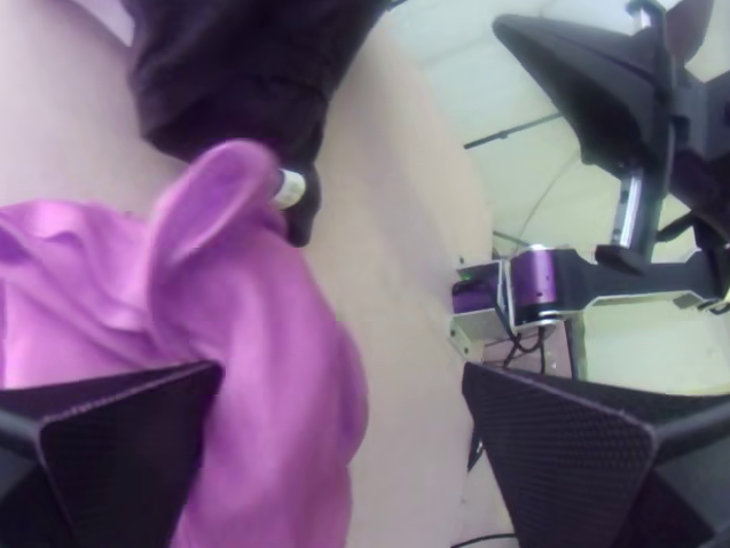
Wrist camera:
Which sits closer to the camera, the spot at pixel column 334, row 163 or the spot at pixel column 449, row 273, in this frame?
the spot at pixel column 334, row 163
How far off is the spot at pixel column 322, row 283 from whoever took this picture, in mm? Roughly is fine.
about 260 millimetres
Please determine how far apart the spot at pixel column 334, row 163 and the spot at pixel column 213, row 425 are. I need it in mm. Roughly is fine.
about 235 millimetres
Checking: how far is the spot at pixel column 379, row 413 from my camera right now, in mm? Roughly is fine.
about 287 millimetres
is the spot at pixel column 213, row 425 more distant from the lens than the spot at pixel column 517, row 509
yes
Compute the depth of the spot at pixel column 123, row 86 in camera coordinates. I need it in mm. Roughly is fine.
about 159 millimetres
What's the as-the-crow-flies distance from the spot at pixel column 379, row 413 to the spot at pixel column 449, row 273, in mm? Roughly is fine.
about 200 millimetres
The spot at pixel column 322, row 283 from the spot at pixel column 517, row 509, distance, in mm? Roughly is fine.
about 200 millimetres
